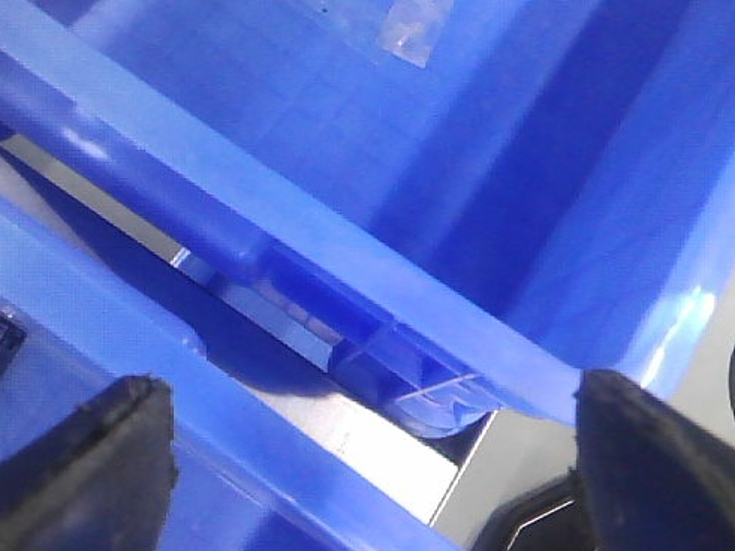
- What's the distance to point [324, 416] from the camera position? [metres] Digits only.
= 0.335
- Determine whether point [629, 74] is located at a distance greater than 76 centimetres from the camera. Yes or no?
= no
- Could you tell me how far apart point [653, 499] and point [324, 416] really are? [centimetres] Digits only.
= 25.2
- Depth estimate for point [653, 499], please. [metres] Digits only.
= 0.092
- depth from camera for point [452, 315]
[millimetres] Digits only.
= 194
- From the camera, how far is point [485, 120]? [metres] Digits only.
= 0.399
